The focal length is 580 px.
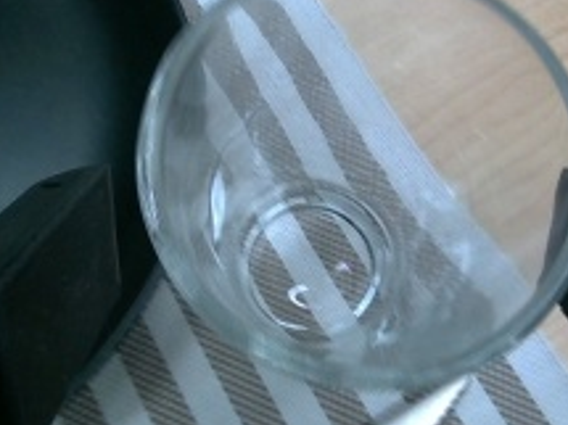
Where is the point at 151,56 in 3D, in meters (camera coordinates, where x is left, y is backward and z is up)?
(0.042, -0.180, 0.050)

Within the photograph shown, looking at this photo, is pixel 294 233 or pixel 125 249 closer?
pixel 125 249

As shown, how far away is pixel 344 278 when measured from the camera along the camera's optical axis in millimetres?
183

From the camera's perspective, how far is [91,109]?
188mm

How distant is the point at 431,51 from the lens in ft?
0.341

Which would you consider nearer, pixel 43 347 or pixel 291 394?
pixel 43 347

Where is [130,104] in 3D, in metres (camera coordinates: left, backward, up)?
(0.049, -0.183, 0.035)

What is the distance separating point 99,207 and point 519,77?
0.073 meters

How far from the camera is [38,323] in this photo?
0.248 ft

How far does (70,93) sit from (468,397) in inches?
6.31

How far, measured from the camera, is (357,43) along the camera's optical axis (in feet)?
0.350

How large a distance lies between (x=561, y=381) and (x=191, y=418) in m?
0.113

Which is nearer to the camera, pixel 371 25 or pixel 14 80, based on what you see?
pixel 371 25

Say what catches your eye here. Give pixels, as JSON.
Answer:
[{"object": "glass", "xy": [365, 167]}]

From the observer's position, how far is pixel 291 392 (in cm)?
17.5

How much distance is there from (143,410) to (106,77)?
10.6 cm

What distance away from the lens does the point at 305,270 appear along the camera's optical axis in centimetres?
18.4

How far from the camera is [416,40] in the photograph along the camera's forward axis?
0.103 metres
